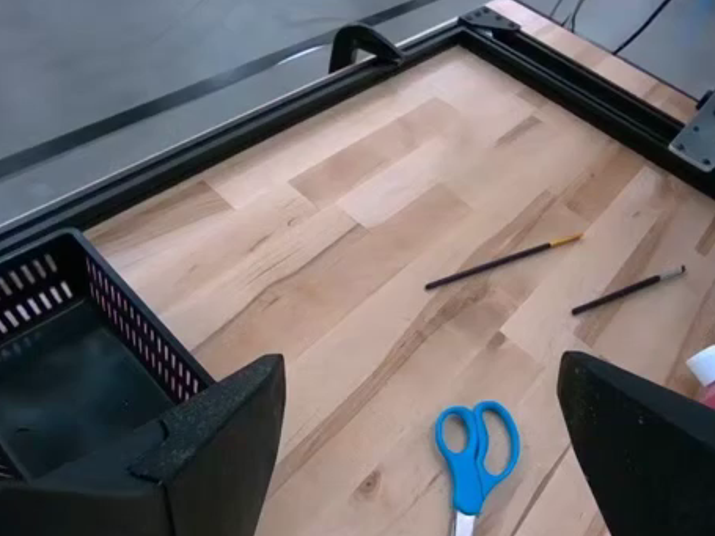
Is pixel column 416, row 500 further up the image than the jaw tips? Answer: no
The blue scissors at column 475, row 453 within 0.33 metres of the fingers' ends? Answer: yes
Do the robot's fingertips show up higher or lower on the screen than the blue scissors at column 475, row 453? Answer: higher
